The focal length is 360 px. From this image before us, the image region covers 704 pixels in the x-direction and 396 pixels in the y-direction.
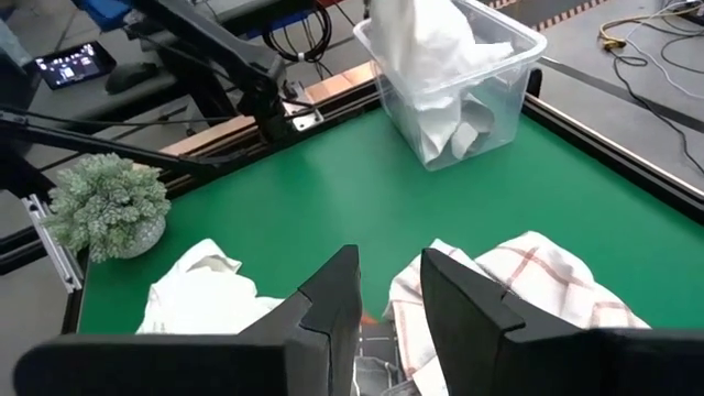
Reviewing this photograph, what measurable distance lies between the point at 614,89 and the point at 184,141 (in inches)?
86.92

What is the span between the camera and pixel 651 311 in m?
0.340

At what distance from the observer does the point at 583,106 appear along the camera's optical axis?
1.906 meters

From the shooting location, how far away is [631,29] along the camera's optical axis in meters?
2.305

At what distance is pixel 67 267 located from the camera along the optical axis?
0.520 metres

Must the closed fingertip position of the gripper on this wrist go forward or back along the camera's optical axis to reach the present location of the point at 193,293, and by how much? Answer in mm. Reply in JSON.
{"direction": "forward", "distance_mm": 260}

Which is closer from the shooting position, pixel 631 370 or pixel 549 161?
pixel 631 370

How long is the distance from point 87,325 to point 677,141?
2.195 meters

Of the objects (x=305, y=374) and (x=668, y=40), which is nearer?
(x=305, y=374)

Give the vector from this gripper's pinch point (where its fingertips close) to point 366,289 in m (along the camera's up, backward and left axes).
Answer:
(-0.089, -0.314, -0.001)

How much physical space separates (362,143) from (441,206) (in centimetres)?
20.3

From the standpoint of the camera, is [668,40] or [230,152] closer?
[230,152]

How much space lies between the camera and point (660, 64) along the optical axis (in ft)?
6.582

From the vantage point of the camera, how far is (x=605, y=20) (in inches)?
96.67

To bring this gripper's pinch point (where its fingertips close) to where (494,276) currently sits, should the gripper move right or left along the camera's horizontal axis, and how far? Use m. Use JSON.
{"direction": "right", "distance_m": 0.132}

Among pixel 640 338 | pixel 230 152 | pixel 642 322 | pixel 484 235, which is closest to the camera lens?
pixel 640 338

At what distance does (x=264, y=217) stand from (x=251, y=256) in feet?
0.242

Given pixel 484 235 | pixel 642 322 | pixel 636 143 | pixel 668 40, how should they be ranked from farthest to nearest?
pixel 668 40, pixel 636 143, pixel 484 235, pixel 642 322

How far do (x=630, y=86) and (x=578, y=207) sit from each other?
2.038 m

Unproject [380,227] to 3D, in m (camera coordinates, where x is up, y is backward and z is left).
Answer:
(-0.037, -0.486, -0.032)

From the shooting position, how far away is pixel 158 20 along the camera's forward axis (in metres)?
0.500

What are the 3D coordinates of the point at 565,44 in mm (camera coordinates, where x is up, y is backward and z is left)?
(1044, -2361, -1405)

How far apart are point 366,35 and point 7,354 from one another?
68.6 cm

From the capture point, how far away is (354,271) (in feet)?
0.285

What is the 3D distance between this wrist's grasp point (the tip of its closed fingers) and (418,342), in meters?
0.217

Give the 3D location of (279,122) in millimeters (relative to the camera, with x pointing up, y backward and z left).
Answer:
(138, -635, 138)

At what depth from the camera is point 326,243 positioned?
48.7 centimetres
